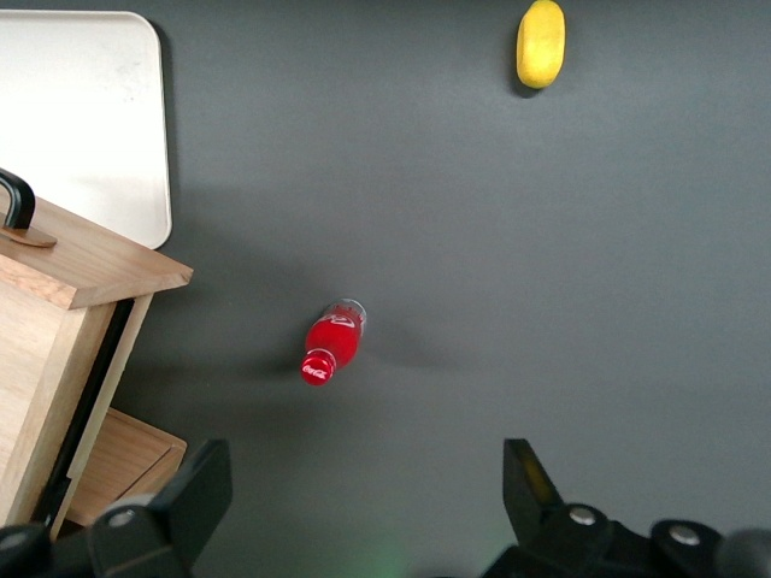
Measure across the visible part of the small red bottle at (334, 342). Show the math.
Actual size ≈ 5.1 cm
Opposite edges: (307, 333), (355, 350)
Size in the image = √((355 - 307)² + (350 - 333)²) = 51 px
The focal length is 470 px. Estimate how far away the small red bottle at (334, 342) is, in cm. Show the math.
Depth = focal length · actual size / size in the image = 470 · 5.1 / 51 = 47.0 cm
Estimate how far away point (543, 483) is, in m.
0.111
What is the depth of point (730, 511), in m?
0.628
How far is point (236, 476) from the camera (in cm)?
62.8
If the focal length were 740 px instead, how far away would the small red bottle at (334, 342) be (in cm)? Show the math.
Depth = focal length · actual size / size in the image = 740 · 5.1 / 51 = 74.0 cm
